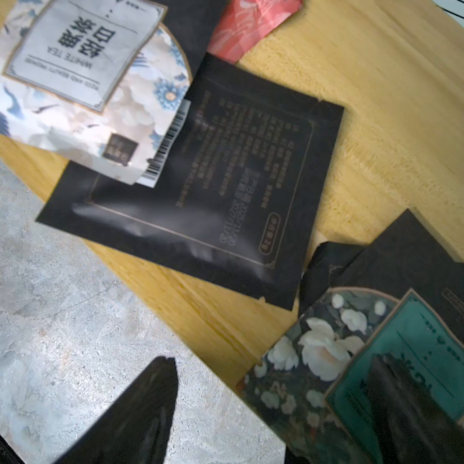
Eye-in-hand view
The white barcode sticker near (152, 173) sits 103 millimetres from the camera.
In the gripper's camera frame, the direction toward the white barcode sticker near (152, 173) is up.
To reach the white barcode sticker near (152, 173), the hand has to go left.
